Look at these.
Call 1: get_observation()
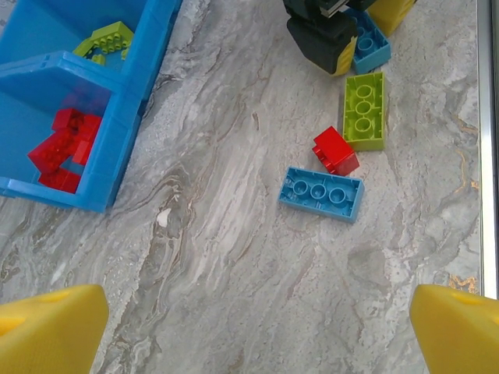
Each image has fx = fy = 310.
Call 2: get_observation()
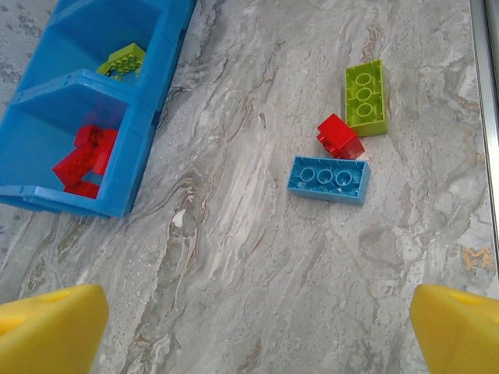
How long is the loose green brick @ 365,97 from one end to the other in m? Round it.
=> The length of the loose green brick @ 365,97 is about 0.07 m.
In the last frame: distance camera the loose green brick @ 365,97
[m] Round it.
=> As far as I can tell, the loose green brick @ 365,97 is 0.27 m from the camera.
